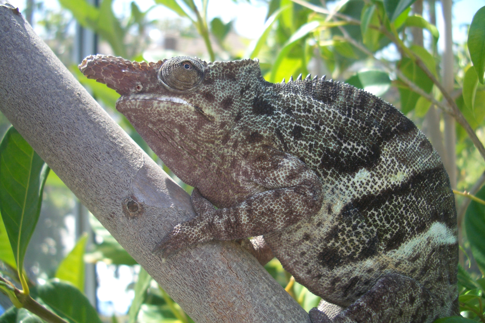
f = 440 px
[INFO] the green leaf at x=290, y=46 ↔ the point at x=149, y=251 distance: 15 cm.
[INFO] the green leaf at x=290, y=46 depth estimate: 25 cm.
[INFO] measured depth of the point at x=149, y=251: 17 cm.
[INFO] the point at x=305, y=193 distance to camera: 18 cm.
